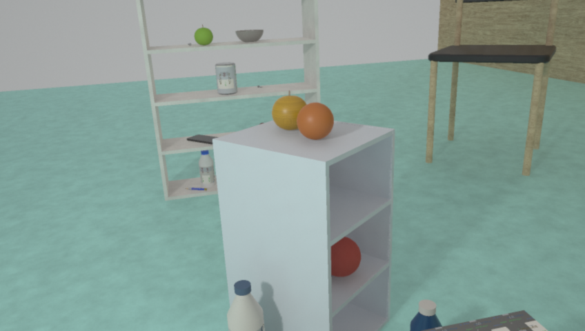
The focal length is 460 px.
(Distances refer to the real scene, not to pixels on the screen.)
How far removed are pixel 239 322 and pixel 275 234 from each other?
6.52 inches

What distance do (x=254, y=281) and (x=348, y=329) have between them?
0.239m

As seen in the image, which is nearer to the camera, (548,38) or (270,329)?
(270,329)

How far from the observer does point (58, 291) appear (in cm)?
118.9

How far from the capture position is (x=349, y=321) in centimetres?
101.2

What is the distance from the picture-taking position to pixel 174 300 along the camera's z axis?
1.129m

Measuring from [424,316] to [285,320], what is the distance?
0.256m

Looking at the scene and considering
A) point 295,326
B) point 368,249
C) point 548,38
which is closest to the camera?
point 295,326

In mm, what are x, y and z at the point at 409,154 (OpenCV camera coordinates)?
(537, -52, 2127)

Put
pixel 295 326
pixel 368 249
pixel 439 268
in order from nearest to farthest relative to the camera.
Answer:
pixel 295 326, pixel 368 249, pixel 439 268

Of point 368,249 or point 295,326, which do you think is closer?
point 295,326

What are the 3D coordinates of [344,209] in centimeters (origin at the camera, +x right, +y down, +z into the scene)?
(10.0, 8.4, 88.6)

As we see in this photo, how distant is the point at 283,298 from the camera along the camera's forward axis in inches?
34.34

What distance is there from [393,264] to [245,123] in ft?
5.870

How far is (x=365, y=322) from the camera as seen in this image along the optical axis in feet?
3.297

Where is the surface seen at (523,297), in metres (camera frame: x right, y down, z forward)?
(0.539, 0.307, 1.077)

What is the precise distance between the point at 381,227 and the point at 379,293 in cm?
16.0

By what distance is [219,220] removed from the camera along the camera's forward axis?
1.549 m

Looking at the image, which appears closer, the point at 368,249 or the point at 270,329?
the point at 270,329

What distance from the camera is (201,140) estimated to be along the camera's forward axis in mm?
1762

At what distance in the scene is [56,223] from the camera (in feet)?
5.188

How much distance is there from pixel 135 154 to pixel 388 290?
5.571ft

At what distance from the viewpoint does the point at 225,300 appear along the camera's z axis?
3.675 feet
